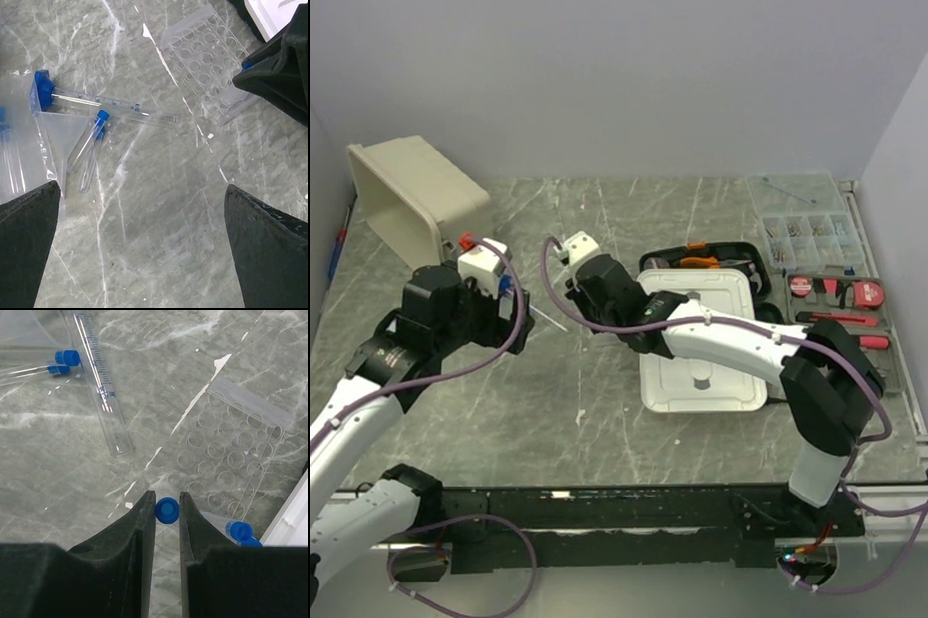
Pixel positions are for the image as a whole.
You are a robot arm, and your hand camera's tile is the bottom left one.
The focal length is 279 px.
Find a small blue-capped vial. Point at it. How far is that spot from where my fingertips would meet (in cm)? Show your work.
Where the fingertips would meet: at (167, 497), depth ≈ 14.9 cm
Small blue-capped vial: at (167, 510), depth ≈ 13.7 cm
Forward = object depth − fingertip depth = 13.7 − 14.9 = -1.2 cm
Right of the fingertips ≈ 0.0 cm
Down from the fingertips ≈ 0.5 cm
Straight-line distance = √(forward² + right² + down²) = √((-1.2)² + 0.0² + 0.5²) = 1.3 cm
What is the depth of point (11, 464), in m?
0.245
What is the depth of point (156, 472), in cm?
26.0
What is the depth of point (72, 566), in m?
0.041
